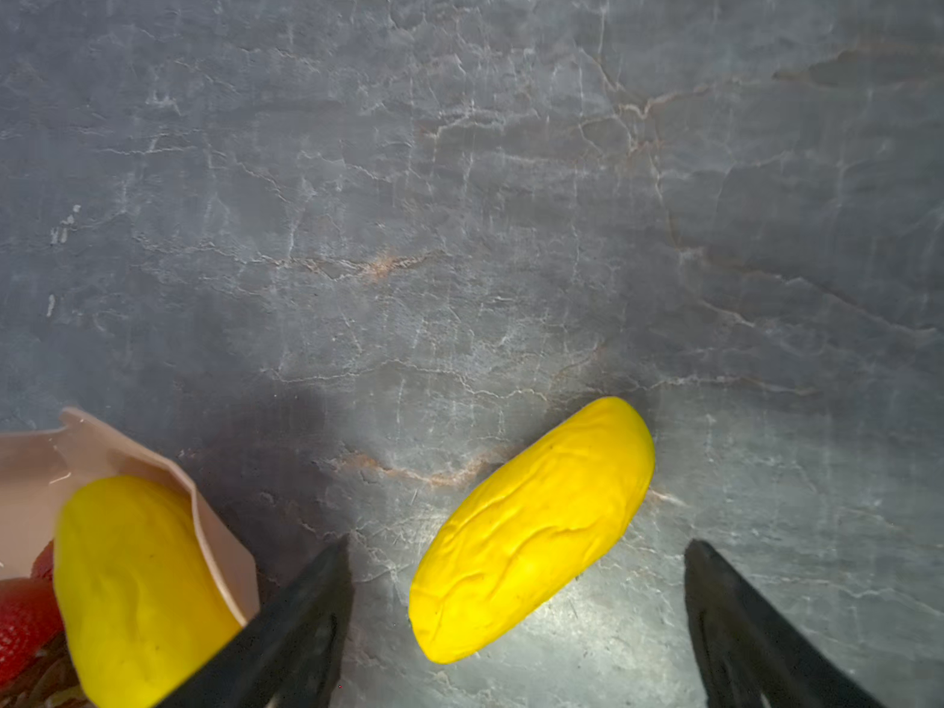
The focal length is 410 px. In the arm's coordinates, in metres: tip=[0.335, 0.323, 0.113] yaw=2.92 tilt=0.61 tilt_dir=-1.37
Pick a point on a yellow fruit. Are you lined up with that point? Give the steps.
Yellow fruit: pixel (548, 513)
Where the gripper would land, going straight down: (556, 490)
Offset right in the picture ≈ -0.004 m
Offset up in the picture ≈ -0.007 m
Picture right, in the arm's axes = (cos(yaw), sin(yaw)) = (cos(2.92), sin(2.92)) = (-0.976, 0.220)
Picture up, in the arm's axes = (-sin(yaw), cos(yaw)) = (-0.220, -0.976)
Move = offset right × picture right + offset up × picture up = -0.004 × (-0.976, 0.220) + (-0.007) × (-0.220, -0.976) = (0.005, 0.006) m
Goal = tip + move = (0.335, 0.323) + (0.005, 0.006) = (0.340, 0.329) m
Length of the move = √(0.005² + 0.006²) = 0.008 m
Lined up (within 0.02 m)? 0.008 < 0.02, so yes
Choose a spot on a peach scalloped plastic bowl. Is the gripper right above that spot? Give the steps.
Peach scalloped plastic bowl: pixel (38, 468)
Where the gripper would land, going straight down: (556, 490)
Offset right in the picture ≈ -0.287 m
Offset up in the picture ≈ -0.006 m, after correcting for the viewing angle (in raw pixels, the point is above the landing spot)
Picture right, in the arm's axes = (cos(yaw), sin(yaw)) = (cos(2.92), sin(2.92)) = (-0.976, 0.220)
Picture up, in the arm's axes = (-sin(yaw), cos(yaw)) = (-0.220, -0.976)
Move = offset right × picture right + offset up × picture up = -0.287 × (-0.976, 0.220) + (-0.006) × (-0.220, -0.976) = (0.281, -0.057) m
Goal = tip + move = (0.335, 0.323) + (0.281, -0.057) = (0.616, 0.266) m
Length of the move = √(0.281² + (-0.057)²) = 0.287 m
Lined up (within 0.02 m)? 0.287 ≥ 0.02, so no
